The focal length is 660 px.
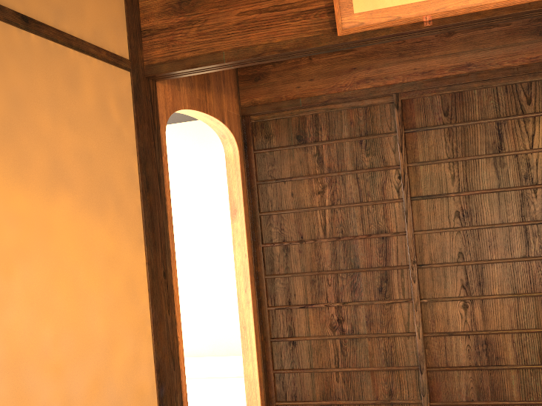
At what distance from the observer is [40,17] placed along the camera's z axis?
2269 mm

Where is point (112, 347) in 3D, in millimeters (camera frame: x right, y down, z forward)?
(-593, 543, 2468)

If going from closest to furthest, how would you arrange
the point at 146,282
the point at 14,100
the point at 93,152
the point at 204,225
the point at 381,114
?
the point at 14,100, the point at 93,152, the point at 146,282, the point at 381,114, the point at 204,225

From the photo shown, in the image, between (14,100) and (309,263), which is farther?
(309,263)

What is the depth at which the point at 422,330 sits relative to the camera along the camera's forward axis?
3.63m

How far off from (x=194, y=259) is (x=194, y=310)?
56 cm

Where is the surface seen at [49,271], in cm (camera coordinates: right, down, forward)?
(-72, 22, 218)

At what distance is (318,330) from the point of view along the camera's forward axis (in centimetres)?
389

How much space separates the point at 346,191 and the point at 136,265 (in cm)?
156

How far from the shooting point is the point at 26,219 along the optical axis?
6.88 feet

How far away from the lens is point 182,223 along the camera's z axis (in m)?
7.33

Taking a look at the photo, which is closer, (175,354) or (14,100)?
(14,100)

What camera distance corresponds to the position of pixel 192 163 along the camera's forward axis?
7304 millimetres

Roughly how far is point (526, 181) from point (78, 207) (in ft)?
7.71

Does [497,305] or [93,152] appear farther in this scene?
[497,305]

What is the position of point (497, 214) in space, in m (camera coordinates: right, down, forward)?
(1.24, 0.06, 3.53)

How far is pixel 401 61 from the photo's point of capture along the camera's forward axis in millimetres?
3697

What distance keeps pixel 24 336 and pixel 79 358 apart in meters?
0.29

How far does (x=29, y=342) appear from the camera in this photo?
2.05 meters

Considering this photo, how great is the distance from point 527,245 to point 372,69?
4.27ft

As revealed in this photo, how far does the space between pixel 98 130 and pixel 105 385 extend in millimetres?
953

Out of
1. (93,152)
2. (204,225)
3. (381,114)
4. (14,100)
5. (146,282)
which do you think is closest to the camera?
(14,100)

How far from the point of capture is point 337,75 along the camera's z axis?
382cm
